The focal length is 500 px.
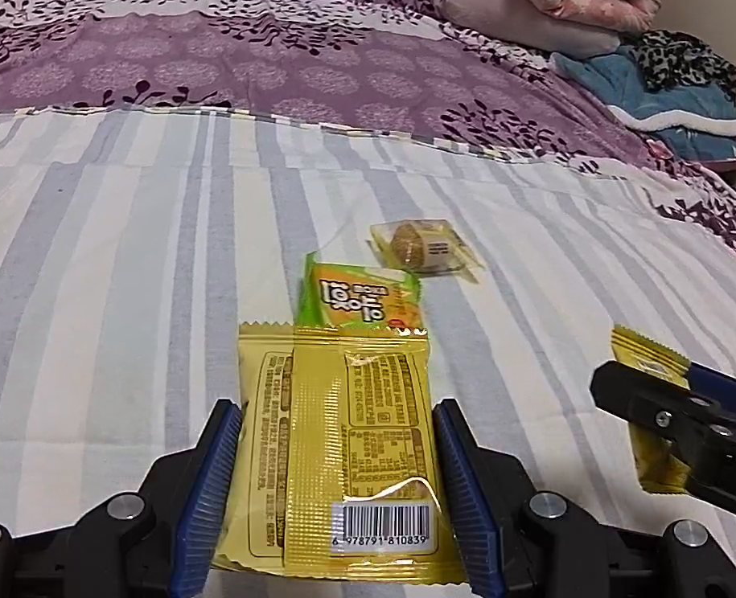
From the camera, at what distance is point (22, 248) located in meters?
0.27

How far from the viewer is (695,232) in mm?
588

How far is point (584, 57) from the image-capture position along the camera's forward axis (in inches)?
46.93

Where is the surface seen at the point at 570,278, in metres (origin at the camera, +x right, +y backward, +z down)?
(0.166, -0.382, -0.016)

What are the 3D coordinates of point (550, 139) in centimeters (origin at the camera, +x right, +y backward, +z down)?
(33.0, -81.4, -28.2)

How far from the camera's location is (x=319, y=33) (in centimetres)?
88.1

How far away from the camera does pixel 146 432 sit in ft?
0.68

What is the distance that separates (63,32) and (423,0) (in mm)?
972

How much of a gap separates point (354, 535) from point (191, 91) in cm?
65.5

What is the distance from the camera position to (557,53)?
1.17 m

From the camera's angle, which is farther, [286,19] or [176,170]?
[286,19]

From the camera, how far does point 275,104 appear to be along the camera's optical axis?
629 mm

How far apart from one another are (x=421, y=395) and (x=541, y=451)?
0.540ft

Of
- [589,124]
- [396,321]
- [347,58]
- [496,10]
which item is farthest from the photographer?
[496,10]

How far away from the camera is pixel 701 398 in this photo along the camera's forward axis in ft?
0.45

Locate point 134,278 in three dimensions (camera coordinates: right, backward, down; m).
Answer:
(-0.140, -0.275, -0.012)

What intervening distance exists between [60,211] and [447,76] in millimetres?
779

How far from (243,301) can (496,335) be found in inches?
6.23

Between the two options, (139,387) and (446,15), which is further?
(446,15)

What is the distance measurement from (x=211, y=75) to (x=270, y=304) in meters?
0.53

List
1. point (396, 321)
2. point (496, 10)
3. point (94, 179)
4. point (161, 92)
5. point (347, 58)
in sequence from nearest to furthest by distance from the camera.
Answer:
point (396, 321) → point (94, 179) → point (161, 92) → point (347, 58) → point (496, 10)

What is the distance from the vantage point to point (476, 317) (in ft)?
1.04

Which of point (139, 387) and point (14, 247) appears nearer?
point (139, 387)
